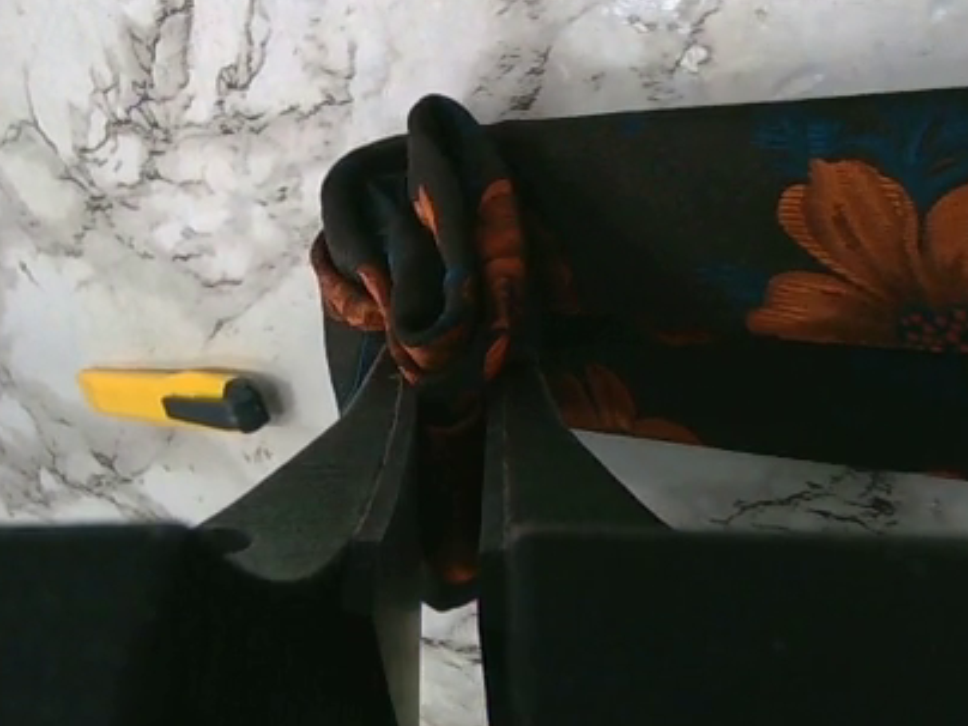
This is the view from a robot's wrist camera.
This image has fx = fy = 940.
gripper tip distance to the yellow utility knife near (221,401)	10 cm.
